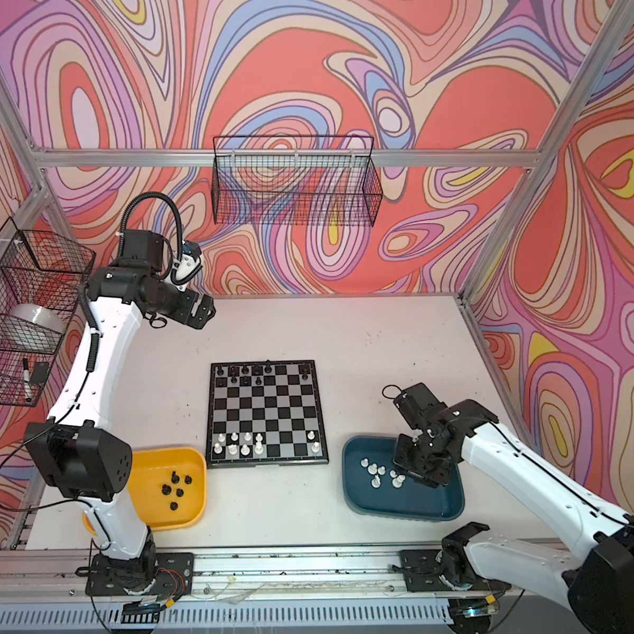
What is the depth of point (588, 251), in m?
0.81
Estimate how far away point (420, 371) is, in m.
1.06
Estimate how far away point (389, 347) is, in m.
1.12
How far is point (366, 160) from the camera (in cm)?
91.2
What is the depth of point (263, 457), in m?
0.88
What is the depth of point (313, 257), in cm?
117.9
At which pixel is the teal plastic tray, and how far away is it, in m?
(372, 489), 0.857 m
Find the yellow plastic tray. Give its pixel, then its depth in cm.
(169, 486), 85.0 cm
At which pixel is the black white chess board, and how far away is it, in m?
(261, 413), 0.956 m
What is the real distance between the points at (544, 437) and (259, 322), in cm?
82.3
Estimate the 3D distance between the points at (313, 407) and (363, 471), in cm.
18.8
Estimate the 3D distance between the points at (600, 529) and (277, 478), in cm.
57.8
